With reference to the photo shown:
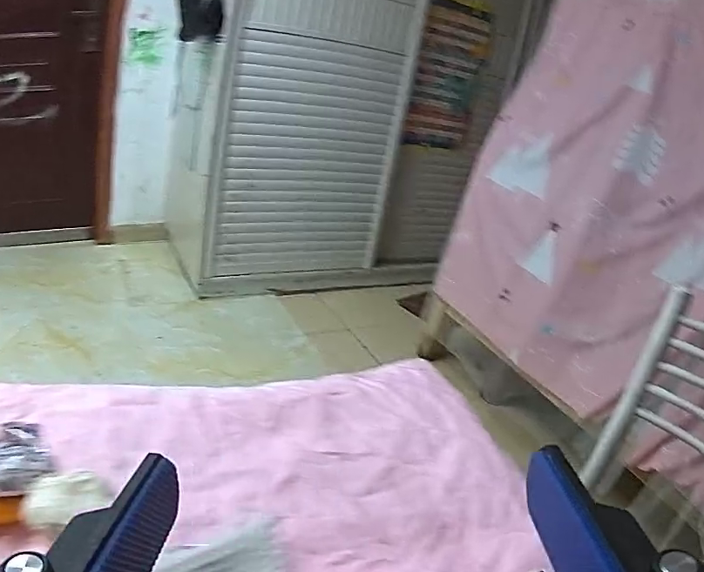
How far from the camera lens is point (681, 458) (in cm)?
108.0

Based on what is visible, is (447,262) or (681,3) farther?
(447,262)

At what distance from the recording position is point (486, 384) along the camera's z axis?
5.789 ft

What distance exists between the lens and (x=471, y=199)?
1.70 m

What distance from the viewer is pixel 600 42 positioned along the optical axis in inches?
53.71

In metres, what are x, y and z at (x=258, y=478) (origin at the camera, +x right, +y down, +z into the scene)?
(-0.062, 0.126, 0.332)

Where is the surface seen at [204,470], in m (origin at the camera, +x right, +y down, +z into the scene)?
(-0.097, 0.120, 0.328)

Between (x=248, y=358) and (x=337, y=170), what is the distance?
812 millimetres

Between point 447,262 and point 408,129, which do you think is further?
point 408,129

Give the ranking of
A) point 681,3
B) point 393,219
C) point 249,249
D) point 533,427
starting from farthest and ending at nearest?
1. point 393,219
2. point 249,249
3. point 533,427
4. point 681,3

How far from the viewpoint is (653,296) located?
1.24 metres

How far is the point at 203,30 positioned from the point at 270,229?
0.80 m

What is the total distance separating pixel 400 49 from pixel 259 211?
83.5 cm

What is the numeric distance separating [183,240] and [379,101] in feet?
3.21

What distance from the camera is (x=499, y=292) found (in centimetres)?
159.8

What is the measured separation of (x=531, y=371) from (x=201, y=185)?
1.30 m

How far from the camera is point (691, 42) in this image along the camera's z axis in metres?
1.14

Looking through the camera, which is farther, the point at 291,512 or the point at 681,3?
the point at 681,3

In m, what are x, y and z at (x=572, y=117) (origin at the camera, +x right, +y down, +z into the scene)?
(0.649, -0.504, 1.436)

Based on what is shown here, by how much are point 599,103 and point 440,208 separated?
1.15m

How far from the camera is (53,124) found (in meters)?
1.98

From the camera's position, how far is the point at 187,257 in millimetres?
2103

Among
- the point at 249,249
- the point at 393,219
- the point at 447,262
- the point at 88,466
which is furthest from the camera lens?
the point at 393,219
